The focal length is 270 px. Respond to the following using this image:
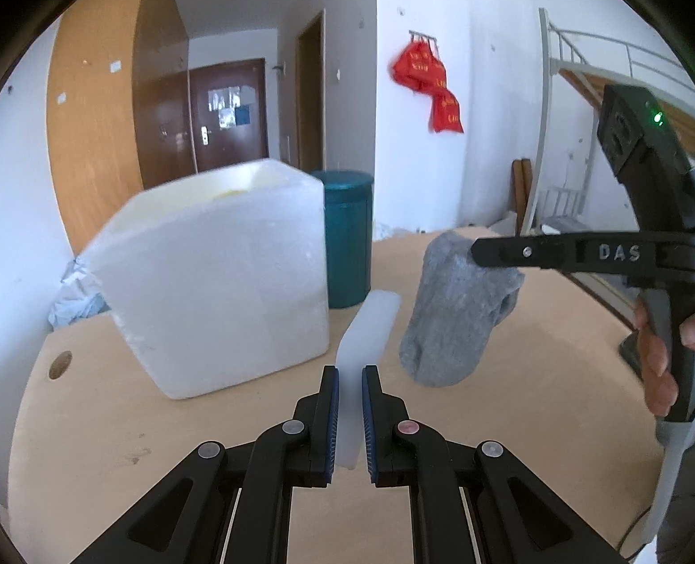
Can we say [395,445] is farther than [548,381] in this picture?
No

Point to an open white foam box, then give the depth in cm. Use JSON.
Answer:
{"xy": [213, 283], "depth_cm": 14.8}

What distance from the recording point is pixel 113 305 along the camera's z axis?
4.69 inches

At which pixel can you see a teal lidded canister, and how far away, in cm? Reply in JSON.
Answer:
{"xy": [349, 234], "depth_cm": 25.3}

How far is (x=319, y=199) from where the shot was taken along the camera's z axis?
157mm

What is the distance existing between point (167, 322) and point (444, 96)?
1.746m

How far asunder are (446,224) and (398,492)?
198.7 centimetres

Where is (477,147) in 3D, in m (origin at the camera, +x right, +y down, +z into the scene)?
(0.931, -0.993, 1.653)

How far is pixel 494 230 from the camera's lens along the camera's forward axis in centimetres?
185.4

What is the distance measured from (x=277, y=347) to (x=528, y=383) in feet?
0.803

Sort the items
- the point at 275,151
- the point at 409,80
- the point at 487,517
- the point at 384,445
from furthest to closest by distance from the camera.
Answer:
the point at 275,151, the point at 409,80, the point at 384,445, the point at 487,517

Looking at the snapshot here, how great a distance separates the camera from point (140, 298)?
12.8 cm

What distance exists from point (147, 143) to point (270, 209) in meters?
3.563

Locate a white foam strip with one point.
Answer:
(369,323)

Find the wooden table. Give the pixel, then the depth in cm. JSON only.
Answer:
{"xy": [547, 372], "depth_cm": 22.8}

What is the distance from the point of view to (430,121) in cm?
142.6

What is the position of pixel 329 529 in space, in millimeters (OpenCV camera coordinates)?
(-12, 161, 124)

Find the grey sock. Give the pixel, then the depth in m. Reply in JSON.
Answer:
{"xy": [454, 314], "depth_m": 0.171}

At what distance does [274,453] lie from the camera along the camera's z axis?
0.197 feet

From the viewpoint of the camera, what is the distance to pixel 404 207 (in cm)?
169.2

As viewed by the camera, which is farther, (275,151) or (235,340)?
(275,151)

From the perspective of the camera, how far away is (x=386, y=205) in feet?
5.361
